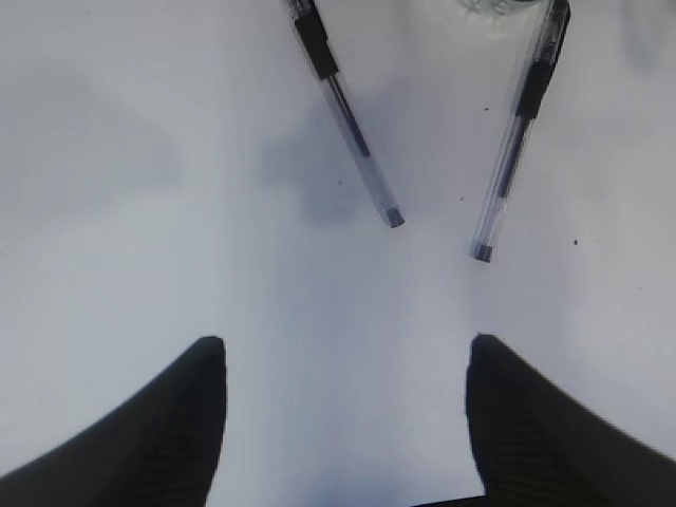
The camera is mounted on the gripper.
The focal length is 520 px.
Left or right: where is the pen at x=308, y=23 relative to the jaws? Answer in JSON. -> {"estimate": "left"}
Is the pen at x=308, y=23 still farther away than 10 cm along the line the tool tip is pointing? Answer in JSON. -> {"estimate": true}
